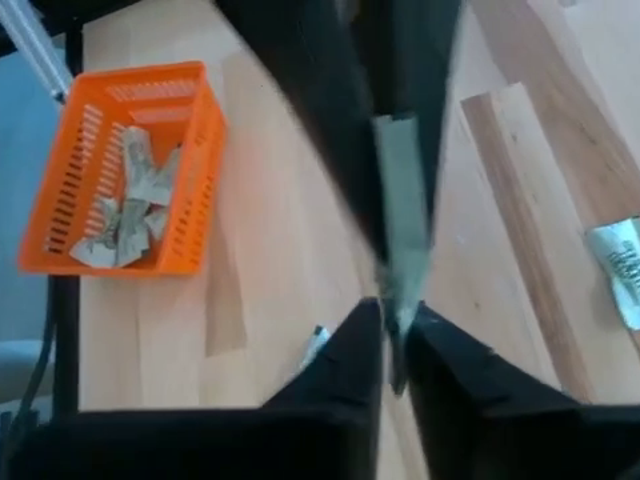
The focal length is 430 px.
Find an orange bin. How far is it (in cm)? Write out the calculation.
Location: (156, 99)
Opposite edges: (51, 156), (214, 184)
Apparent size = sqrt((214 - 51)^2 + (184 - 156)^2) = 165 px
Physical size: about 11.4 cm
Distance from the camera = focal length * physical size / apparent size = 430 * 11.4 / 165 = 29.7 cm
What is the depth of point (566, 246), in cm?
25.9
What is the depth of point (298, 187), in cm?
31.5
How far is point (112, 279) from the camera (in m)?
0.330
